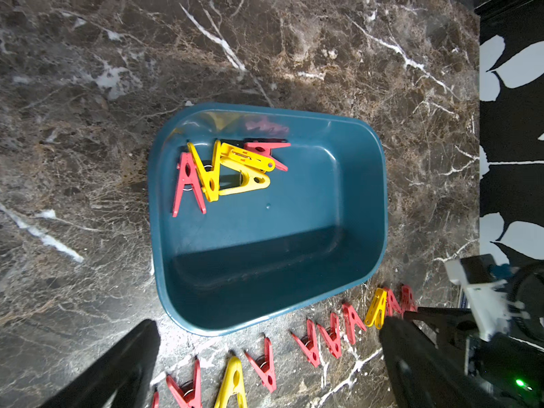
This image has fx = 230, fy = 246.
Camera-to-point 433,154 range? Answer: Its depth is about 44.2 centimeters.
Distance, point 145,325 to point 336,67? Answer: It's about 34.2 centimeters.
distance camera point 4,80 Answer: I'd estimate 15.6 centimeters.
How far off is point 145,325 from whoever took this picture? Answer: Looks like 8.8 centimeters.
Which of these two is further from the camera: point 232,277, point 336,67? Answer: Point 336,67 is deeper.
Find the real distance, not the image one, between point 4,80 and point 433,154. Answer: I get 57.5 centimeters.
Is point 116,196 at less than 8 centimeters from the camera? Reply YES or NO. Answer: NO
